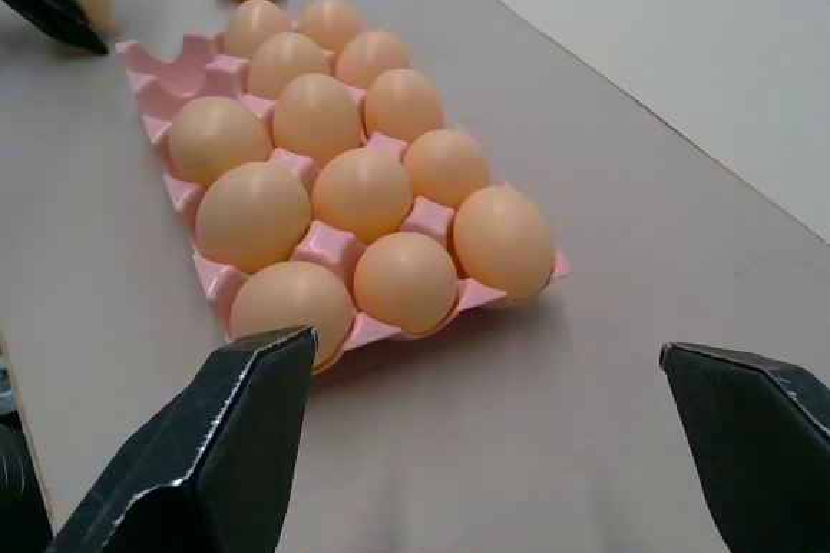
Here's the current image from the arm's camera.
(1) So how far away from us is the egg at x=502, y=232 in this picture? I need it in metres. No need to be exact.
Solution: I'd say 0.22 metres.
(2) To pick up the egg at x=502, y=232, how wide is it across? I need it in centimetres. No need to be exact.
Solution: Best guess: 4 centimetres.
